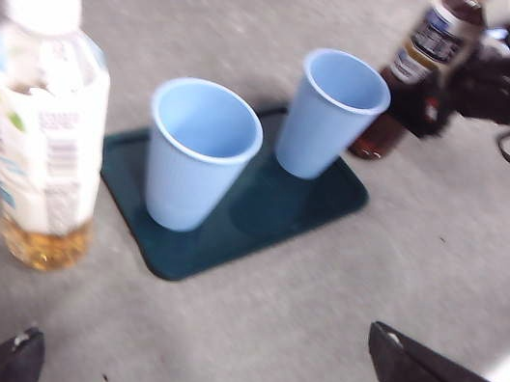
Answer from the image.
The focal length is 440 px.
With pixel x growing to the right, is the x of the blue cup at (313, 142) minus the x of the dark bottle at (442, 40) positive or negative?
Negative.
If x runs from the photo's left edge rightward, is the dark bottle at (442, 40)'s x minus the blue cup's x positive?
Yes.
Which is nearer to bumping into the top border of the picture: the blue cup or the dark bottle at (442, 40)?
The dark bottle.
